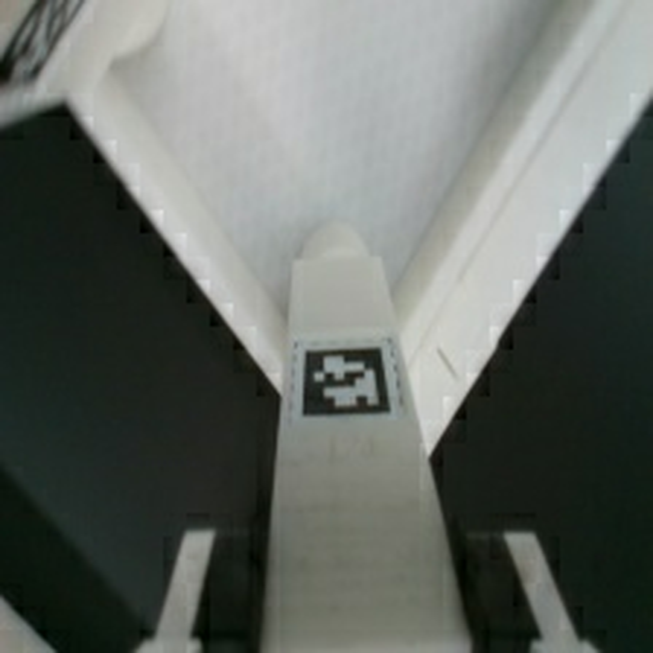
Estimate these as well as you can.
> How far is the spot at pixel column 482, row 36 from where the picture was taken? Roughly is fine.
roughly 173 mm
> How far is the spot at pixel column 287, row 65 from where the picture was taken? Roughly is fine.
roughly 172 mm
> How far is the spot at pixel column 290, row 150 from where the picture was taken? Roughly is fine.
roughly 178 mm
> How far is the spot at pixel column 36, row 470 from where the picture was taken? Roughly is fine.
roughly 204 mm
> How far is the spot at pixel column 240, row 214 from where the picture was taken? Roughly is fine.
roughly 182 mm
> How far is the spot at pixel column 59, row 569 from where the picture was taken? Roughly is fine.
roughly 215 mm
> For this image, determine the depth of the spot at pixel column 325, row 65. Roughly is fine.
roughly 172 mm
